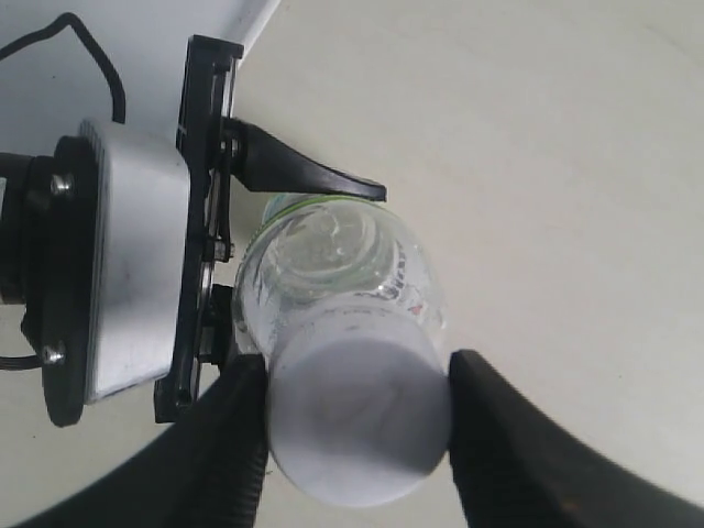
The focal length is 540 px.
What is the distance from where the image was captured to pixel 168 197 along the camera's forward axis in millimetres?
143

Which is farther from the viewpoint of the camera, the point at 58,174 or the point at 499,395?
the point at 58,174

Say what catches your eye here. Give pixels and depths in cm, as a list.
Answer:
- bottle cap (358, 413): 10.1 cm

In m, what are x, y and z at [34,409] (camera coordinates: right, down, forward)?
(-0.188, 0.100, 0.326)

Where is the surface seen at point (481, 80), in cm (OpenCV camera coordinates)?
(7.9, -9.7, 32.9)

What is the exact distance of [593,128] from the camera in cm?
33.5

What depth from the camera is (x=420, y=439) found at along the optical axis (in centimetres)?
8.1

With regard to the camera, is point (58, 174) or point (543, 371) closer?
point (58, 174)

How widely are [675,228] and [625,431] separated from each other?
0.431ft

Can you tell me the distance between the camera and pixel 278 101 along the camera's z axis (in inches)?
12.73

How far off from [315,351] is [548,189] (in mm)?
271

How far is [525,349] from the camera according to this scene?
340mm

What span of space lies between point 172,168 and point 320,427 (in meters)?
0.081

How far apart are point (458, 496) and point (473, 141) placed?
0.287m

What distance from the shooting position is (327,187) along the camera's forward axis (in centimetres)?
22.3

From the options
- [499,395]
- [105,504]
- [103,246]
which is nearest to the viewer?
[105,504]

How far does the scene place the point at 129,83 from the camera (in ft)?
1.040

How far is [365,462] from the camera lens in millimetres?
102
